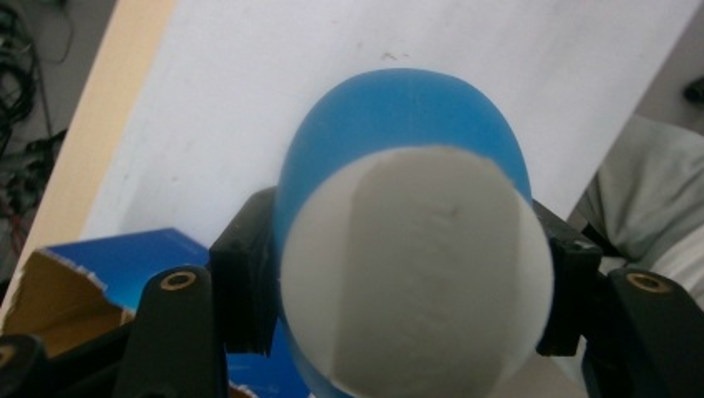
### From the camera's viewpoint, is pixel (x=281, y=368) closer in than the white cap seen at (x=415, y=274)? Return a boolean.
False

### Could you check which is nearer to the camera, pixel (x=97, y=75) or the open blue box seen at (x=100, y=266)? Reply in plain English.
Between the open blue box seen at (x=100, y=266) and pixel (x=97, y=75), the nearer to the camera turns out to be the open blue box seen at (x=100, y=266).

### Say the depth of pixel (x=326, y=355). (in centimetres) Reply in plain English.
From the lens, pixel (x=326, y=355) is about 6.5 cm away.

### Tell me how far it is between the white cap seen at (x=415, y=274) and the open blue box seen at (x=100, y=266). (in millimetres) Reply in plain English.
Measured point to point, the white cap seen at (x=415, y=274) and the open blue box seen at (x=100, y=266) are 330 mm apart.

